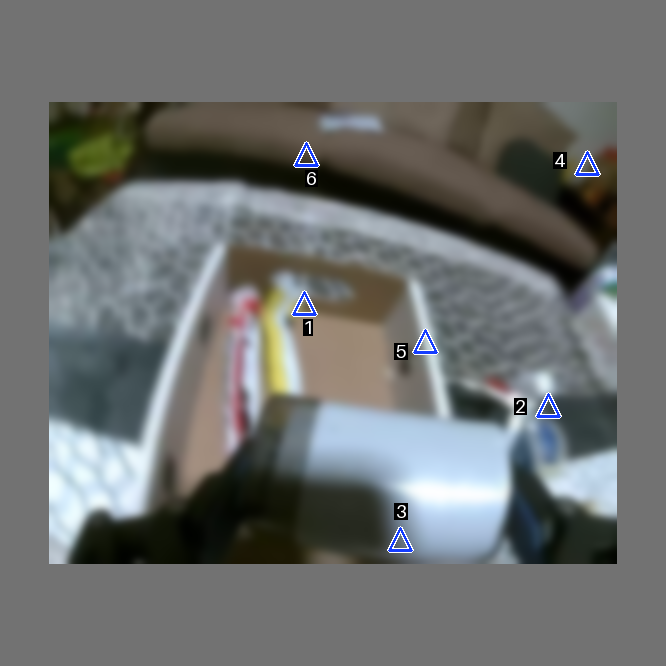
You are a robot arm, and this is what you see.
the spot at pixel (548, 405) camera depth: 0.307m.
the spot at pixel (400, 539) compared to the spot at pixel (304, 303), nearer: The spot at pixel (400, 539).
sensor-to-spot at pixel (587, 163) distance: 1.295m.
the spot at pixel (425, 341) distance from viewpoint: 0.228m.
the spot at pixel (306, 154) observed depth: 0.819m.
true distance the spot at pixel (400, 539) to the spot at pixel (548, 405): 0.341m.
